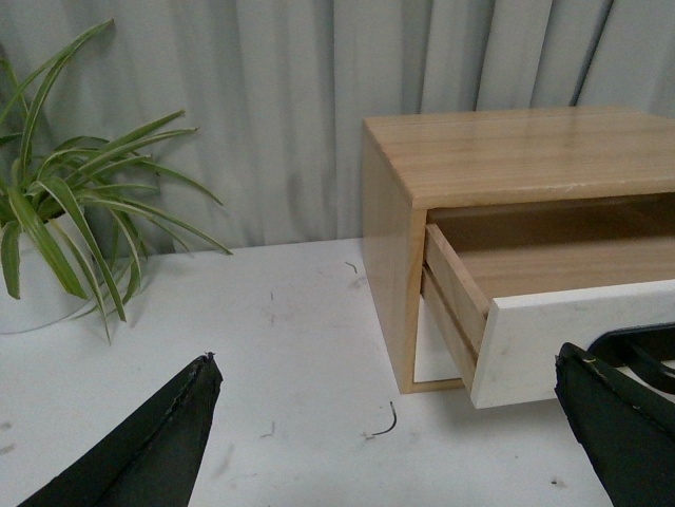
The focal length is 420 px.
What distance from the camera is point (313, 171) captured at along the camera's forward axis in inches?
24.01

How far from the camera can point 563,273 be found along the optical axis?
367 millimetres

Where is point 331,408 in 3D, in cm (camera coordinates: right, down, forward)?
(-0.5, 14.2, 40.1)

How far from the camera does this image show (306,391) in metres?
0.421

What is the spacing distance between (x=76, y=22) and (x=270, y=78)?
0.744 feet

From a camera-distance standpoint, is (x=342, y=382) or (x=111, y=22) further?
(x=111, y=22)

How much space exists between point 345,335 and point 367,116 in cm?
29.1

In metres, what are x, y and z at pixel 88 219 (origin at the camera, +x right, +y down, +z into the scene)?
(-0.345, -0.056, 0.578)

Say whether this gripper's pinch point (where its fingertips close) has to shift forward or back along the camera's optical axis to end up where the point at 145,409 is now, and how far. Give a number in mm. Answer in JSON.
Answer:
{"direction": "back", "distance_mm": 23}

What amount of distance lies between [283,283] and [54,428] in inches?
11.81

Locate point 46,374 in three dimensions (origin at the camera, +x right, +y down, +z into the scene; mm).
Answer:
(-311, 123, 447)

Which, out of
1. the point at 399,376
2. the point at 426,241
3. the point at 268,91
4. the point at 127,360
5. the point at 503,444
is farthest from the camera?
the point at 268,91

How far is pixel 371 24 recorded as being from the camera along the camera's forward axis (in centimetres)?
50.5

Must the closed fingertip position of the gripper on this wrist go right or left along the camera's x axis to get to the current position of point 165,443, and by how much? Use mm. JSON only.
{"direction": "left", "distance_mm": 40}

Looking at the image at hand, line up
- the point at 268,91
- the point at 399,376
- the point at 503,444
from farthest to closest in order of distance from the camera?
the point at 268,91
the point at 399,376
the point at 503,444

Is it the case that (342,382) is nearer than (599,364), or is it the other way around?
(599,364)

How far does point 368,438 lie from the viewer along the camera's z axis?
372mm

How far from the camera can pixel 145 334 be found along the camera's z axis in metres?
0.500

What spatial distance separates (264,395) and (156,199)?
34.3 cm

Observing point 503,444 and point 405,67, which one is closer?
point 503,444

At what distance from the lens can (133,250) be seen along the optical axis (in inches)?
21.51

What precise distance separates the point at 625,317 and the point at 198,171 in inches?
20.87

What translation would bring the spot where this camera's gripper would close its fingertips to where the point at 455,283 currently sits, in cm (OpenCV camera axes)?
(6.8, -0.6, 17.2)

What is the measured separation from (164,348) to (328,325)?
0.191 m

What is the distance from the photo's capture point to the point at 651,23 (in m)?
0.519

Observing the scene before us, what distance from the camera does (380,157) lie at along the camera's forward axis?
0.424 meters

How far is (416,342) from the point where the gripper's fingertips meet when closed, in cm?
28.4
